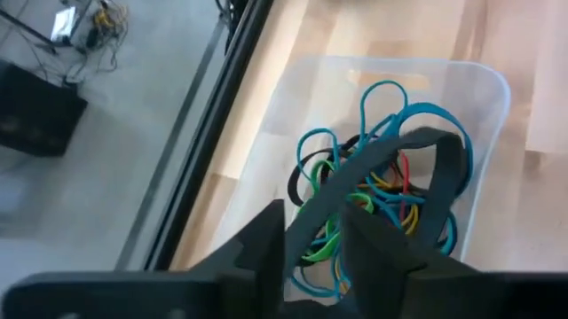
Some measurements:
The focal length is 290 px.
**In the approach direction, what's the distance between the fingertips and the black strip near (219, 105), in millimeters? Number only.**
227

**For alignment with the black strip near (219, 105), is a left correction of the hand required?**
yes

